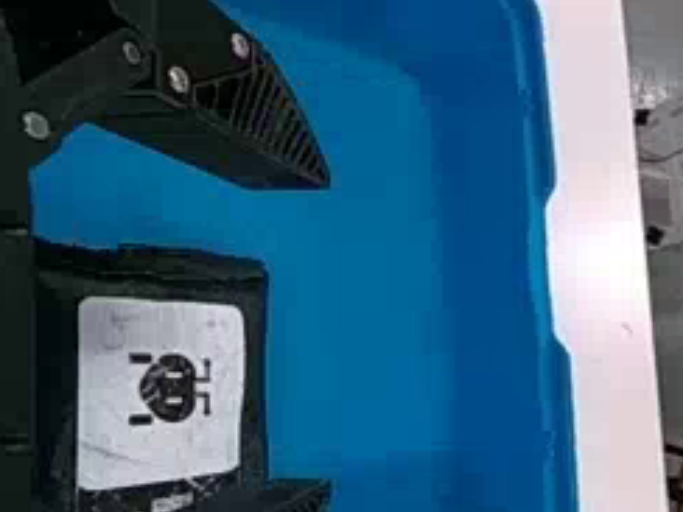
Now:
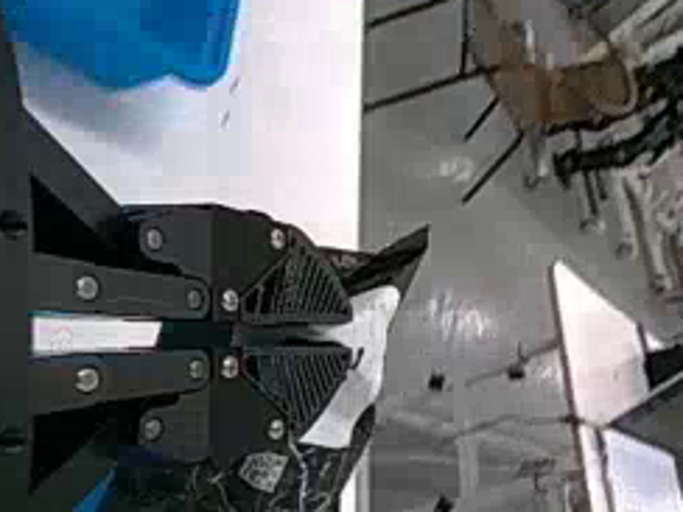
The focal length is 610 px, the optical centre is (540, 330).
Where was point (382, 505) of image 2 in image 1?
hidden
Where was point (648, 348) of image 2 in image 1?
out of view
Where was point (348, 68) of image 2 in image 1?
out of view
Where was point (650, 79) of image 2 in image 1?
out of view
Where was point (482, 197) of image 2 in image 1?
out of view
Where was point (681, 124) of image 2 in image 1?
out of view
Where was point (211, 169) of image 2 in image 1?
out of view
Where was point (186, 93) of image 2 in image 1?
out of view
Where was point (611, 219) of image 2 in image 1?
out of view
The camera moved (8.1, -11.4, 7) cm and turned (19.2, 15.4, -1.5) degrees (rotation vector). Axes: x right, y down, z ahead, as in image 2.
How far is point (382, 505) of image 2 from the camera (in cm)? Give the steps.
In image 1: hidden, so can't triangulate
Depth ≈ 151.8 cm
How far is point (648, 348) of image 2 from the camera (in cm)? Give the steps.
In image 1: out of view, so can't triangulate
Depth ≈ 148.5 cm
